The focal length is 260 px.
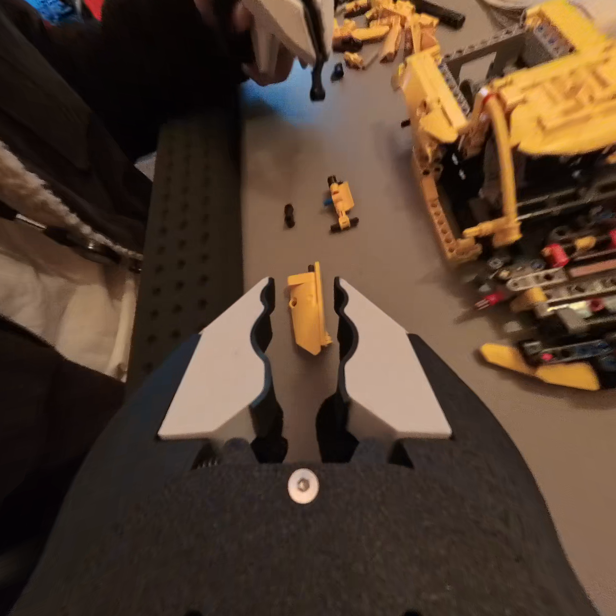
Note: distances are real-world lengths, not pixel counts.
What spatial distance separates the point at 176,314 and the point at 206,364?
0.487 ft

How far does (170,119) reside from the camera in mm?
301

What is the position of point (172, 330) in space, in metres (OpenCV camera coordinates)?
(-0.107, 0.018, 0.205)

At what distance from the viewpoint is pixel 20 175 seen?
0.566 feet

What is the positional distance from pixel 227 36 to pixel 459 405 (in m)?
0.284

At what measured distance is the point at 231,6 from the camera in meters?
0.176

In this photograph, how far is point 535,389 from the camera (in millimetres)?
149

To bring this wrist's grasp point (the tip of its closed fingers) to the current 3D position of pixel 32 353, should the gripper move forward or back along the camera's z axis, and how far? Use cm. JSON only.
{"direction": "forward", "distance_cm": 2.5}

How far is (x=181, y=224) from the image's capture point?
0.243 meters

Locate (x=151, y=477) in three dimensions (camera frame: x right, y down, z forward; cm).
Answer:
(-3.3, 3.6, 5.4)

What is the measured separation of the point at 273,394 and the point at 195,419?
2.3 centimetres

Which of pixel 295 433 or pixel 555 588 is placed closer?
pixel 555 588

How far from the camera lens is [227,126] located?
0.913ft

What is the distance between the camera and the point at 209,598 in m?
0.038

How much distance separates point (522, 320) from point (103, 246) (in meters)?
0.321

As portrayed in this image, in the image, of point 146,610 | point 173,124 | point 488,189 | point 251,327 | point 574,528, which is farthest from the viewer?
point 173,124

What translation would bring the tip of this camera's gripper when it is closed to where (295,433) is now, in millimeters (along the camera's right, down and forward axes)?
(-7, 100, 23)

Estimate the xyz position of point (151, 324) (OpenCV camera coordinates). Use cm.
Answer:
(-12.8, 1.4, 21.2)

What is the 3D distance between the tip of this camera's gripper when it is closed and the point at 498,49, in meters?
0.223

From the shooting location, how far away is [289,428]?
0.581 ft

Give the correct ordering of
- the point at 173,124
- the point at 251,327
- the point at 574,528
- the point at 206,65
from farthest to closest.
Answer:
the point at 173,124
the point at 206,65
the point at 574,528
the point at 251,327

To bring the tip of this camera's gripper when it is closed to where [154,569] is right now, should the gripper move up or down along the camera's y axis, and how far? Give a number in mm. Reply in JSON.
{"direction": "down", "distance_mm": 56}

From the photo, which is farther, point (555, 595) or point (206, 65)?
point (206, 65)

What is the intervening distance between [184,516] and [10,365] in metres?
0.203

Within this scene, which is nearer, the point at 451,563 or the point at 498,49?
the point at 451,563

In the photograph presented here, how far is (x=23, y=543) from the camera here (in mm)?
147

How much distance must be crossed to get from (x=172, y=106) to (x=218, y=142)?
3.62 inches
